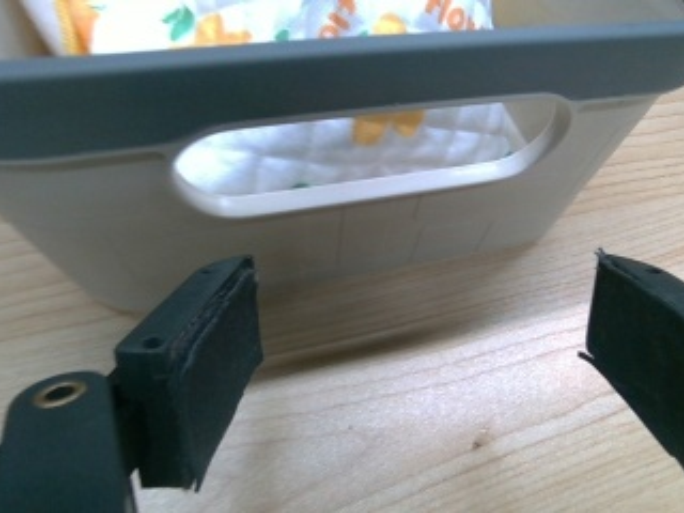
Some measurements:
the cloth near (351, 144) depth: 5 inches.
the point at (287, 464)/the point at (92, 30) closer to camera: The point at (287, 464).
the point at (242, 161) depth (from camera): 5 inches.
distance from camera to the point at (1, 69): 3 inches.
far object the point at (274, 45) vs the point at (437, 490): The point at (437, 490).
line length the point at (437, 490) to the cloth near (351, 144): 4 inches.
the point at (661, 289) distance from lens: 3 inches.
